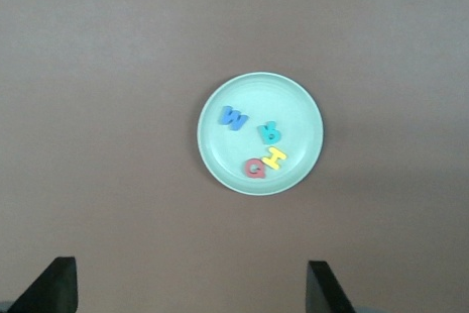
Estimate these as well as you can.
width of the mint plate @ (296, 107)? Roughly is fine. 20 centimetres
